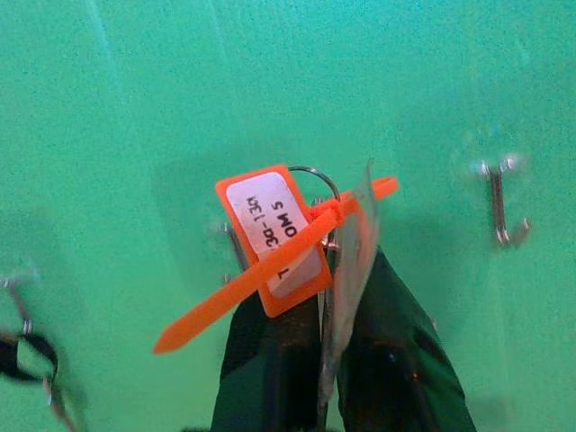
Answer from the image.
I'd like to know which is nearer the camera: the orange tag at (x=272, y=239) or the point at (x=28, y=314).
The orange tag at (x=272, y=239)
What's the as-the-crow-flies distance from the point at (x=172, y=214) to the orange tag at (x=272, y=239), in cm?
7.5 cm
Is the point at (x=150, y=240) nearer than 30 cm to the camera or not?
Yes
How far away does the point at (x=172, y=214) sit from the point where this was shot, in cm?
14.6 cm
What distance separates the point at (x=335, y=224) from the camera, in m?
0.088 m
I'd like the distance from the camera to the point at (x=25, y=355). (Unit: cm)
16.8 cm
